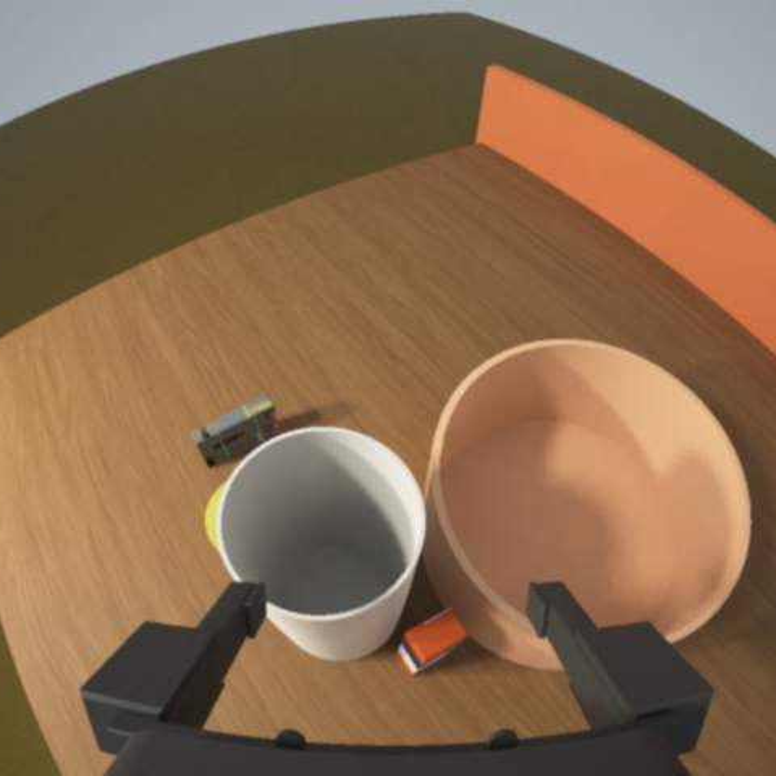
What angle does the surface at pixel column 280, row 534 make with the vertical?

1 degree

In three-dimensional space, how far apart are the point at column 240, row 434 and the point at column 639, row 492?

312mm

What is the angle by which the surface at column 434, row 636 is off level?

0 degrees

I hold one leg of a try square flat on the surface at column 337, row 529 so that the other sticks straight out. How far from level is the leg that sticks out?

1 degree

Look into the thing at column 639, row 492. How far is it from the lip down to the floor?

90mm

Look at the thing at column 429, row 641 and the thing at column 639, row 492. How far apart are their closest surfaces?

17mm

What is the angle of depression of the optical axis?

53 degrees

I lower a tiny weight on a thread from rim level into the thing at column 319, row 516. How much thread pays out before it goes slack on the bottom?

148mm

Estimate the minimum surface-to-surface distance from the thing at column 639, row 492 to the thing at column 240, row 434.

121mm

